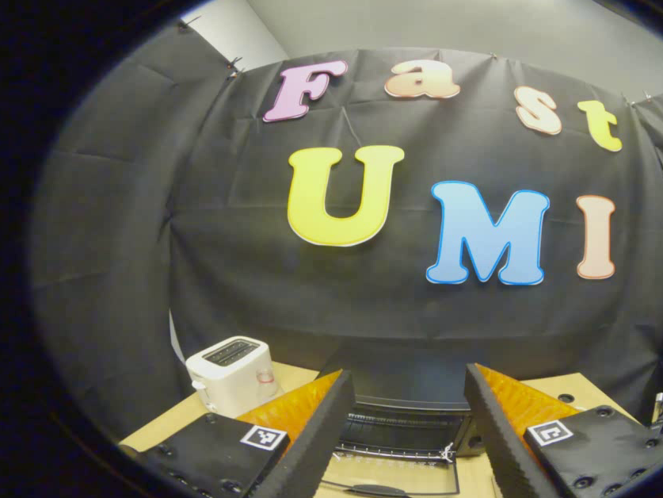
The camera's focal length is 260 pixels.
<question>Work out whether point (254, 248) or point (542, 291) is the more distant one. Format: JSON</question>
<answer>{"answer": "point (254, 248)"}</answer>
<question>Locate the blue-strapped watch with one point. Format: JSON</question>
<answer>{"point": null}</answer>
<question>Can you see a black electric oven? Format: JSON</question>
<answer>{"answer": true}</answer>
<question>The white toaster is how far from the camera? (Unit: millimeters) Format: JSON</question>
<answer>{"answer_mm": 464}</answer>
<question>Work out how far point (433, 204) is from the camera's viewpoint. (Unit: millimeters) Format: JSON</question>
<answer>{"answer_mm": 629}</answer>
